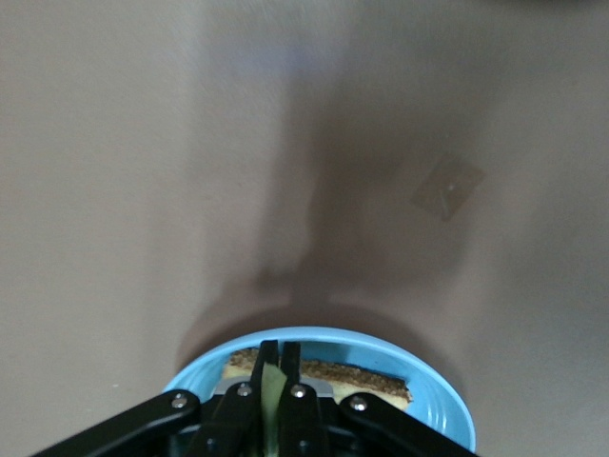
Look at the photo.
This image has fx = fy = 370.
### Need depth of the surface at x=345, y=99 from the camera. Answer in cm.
16 centimeters.

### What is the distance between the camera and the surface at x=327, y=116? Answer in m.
0.16 meters.

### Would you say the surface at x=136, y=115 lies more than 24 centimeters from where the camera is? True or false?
False.

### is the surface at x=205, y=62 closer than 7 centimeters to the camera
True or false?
False.

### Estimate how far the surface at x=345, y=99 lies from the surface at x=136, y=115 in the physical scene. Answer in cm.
9 centimeters.

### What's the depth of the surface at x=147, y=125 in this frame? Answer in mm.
166 millimeters.

